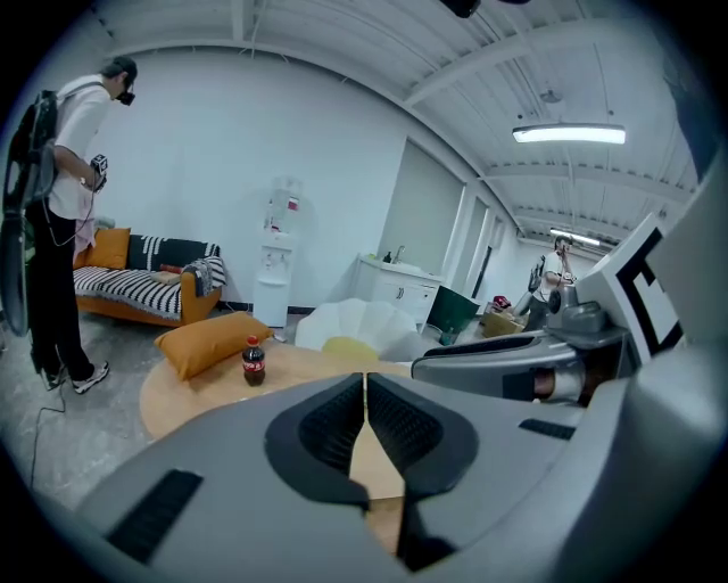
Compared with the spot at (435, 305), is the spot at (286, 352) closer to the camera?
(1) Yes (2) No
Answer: 1
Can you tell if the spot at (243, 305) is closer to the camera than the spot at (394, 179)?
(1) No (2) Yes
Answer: 2
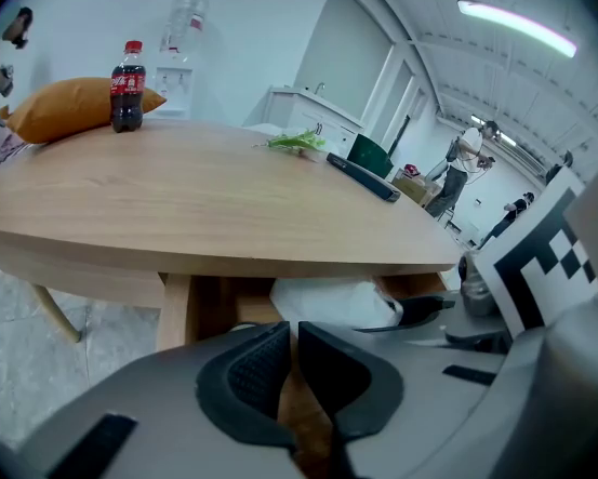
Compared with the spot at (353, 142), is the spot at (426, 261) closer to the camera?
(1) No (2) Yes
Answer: 2
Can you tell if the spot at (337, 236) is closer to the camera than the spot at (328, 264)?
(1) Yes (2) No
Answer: 2
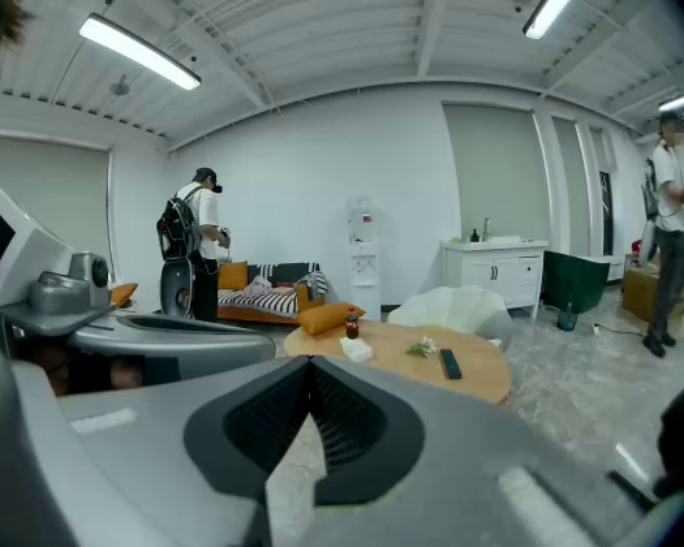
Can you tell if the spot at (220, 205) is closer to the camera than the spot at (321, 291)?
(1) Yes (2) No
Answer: 2
